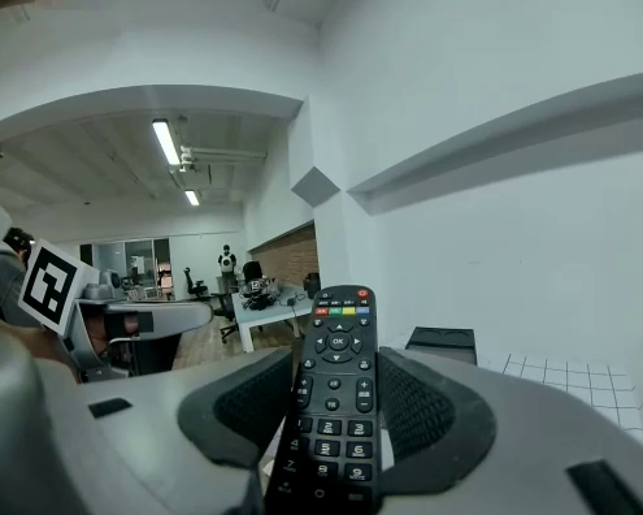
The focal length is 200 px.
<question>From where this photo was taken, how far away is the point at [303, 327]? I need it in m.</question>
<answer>2.65 m</answer>
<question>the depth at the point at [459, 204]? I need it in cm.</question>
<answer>66 cm</answer>
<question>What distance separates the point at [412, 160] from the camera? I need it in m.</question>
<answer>0.70 m</answer>
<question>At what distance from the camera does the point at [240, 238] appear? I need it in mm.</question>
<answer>6226 mm</answer>
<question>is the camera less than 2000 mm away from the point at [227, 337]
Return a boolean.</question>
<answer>false</answer>
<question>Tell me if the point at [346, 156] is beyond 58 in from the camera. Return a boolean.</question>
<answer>false</answer>
